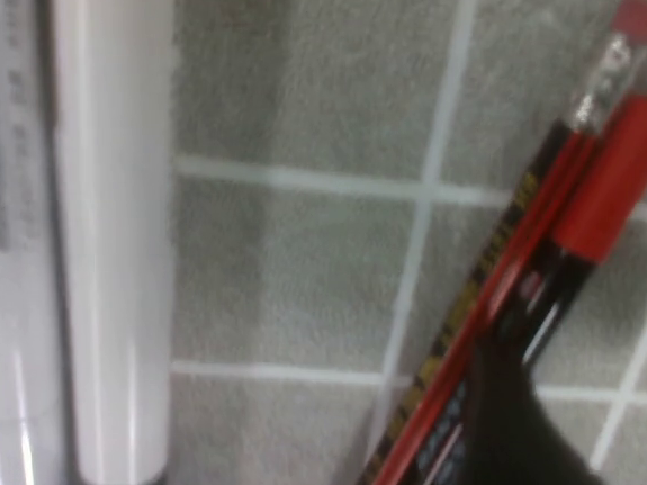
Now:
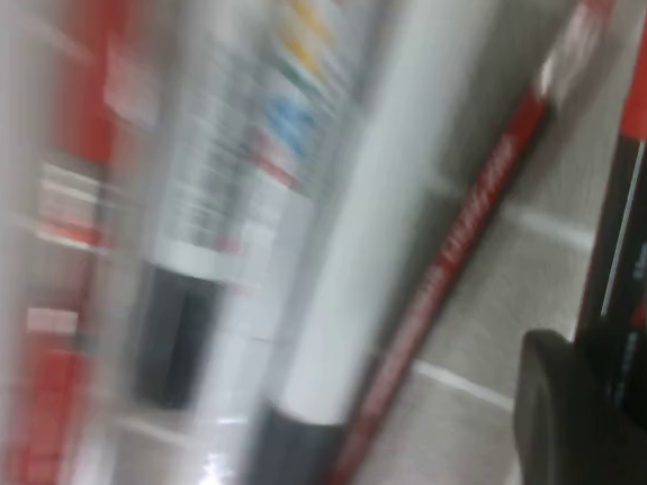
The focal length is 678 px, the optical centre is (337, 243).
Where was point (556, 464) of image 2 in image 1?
on the gripper
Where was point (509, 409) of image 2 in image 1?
[357, 387]
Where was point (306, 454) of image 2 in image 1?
out of view
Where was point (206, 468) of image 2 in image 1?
out of view
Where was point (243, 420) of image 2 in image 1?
out of view
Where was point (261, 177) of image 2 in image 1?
out of view
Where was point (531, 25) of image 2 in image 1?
out of view
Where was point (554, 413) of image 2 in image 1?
on the gripper
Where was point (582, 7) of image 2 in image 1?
out of view
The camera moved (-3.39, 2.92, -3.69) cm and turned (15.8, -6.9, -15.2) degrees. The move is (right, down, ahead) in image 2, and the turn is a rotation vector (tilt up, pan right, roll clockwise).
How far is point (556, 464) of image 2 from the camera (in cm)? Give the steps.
Same point in image 1: it moves with the camera, so can't triangulate
Depth by eye ≈ 7.7 cm
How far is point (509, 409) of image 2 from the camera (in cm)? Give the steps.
Same point in image 1: (357, 387)
Lens distortion: small
Without the rotation = (357, 387) rotated by (-15.8, 6.9, 15.2) degrees = (376, 612)
Parallax in y = 612 − 409 = 203 px
Pixels from centre = 612 − 243 = 369 px
Depth = (focal length × move down − pixels from centre × move ahead) / parallax = (678 × 2.92 − 369 × (-3.69)) / 203 = (1979.76 − (-1361.61)) / 203 = 3341.37 / 203 = 16.5 cm
